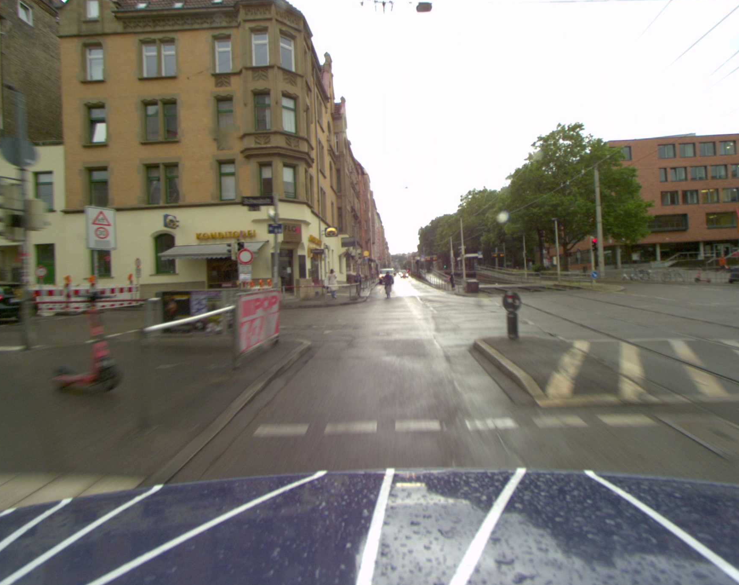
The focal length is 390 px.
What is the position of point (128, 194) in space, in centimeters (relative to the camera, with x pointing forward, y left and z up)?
(2108, 1268, 518)

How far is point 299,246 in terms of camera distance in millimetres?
21458

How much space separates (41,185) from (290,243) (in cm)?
1375

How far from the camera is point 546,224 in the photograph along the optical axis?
4554 centimetres

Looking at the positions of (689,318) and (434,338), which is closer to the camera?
(434,338)

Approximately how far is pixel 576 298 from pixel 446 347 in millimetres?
14821

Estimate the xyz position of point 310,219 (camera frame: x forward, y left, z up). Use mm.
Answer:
(21909, 3271, 4117)

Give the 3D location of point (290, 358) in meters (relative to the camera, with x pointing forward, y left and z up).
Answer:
(7.27, 1.42, -1.19)

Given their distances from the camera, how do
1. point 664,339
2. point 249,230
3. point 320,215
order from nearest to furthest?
point 664,339, point 249,230, point 320,215

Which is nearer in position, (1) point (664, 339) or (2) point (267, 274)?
(1) point (664, 339)

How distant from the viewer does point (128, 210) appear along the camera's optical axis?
21.0 metres

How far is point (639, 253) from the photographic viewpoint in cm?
5133

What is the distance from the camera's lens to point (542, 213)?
3916cm

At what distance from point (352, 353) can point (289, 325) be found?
16.8 feet

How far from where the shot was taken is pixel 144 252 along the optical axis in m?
21.1

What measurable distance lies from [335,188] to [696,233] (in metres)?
50.2

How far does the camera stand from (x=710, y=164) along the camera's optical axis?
162 feet

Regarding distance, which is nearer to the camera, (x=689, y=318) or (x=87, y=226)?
(x=689, y=318)

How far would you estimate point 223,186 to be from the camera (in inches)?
826

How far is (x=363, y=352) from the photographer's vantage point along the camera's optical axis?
318 inches

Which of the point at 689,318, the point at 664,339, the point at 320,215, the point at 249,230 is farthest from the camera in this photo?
the point at 320,215

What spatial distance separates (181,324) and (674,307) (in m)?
17.3

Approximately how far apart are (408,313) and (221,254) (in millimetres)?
9481
